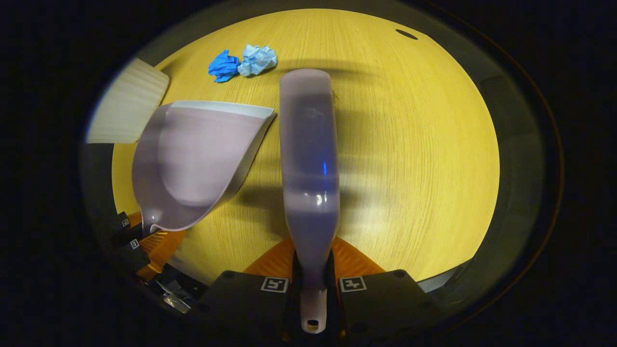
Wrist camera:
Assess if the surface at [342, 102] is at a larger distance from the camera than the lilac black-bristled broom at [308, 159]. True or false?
True.
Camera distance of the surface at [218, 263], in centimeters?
Approx. 16cm.
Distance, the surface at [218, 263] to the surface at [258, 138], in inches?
Approx. 8in.
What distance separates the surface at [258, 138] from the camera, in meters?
Approx. 0.14m.
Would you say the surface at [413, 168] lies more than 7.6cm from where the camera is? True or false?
True.
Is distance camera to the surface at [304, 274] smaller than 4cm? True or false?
False.
